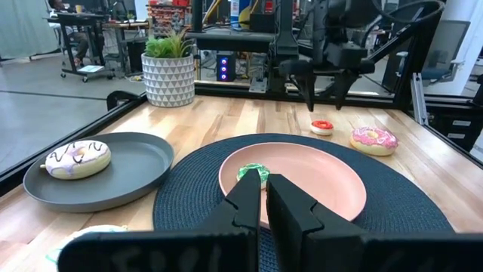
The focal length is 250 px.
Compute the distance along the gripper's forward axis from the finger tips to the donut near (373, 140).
355 millimetres
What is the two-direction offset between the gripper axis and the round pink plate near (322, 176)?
right: 112 millimetres; down: 129 millimetres
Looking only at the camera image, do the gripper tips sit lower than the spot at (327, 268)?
no
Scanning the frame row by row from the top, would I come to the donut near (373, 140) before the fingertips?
yes
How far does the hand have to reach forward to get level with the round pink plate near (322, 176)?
241 millimetres
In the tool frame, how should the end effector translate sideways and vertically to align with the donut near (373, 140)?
right: 244 millimetres; down: 112 millimetres
